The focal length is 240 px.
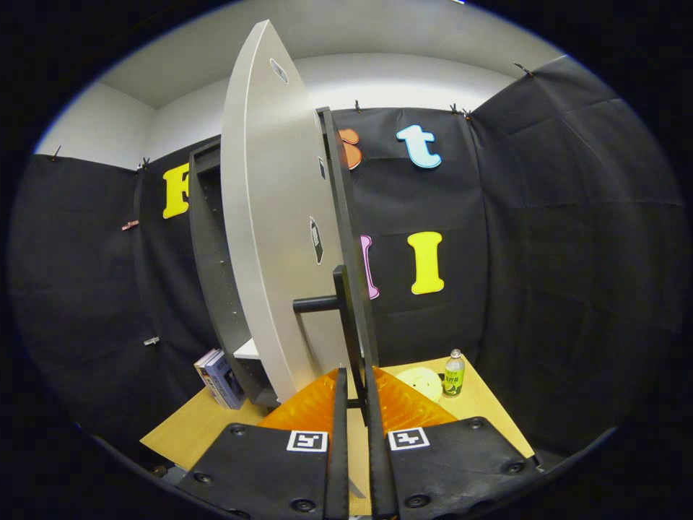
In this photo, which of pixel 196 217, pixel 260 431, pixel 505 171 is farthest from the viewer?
pixel 505 171

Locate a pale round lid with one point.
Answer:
[421, 381]

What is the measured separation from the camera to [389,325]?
3.098 ft

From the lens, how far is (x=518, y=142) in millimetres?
676

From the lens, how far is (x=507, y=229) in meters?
0.901

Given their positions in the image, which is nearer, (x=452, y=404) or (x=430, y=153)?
(x=452, y=404)

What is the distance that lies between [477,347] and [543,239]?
0.681 metres

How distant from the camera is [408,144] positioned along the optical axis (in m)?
0.895

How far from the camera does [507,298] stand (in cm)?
92.5

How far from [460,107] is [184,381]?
2.169 meters

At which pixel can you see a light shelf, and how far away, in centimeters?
(248, 350), 53.0 centimeters

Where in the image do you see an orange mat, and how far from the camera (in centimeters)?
(405, 408), 7.9 centimeters

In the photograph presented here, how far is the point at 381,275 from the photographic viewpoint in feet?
3.044

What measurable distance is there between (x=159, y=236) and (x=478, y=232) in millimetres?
1487

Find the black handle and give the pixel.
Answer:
[322, 303]

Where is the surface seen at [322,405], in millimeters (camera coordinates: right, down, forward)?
(-11, 75, 87)

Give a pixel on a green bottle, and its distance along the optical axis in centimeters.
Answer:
(453, 374), 52.2 centimeters

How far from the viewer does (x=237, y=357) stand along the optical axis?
0.504 metres

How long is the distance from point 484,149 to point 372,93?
2.052 feet

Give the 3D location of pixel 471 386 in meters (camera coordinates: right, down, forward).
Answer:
(0.377, 0.434, 0.542)

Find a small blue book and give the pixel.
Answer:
(222, 379)

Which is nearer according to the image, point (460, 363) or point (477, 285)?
point (460, 363)

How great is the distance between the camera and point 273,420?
0.238ft
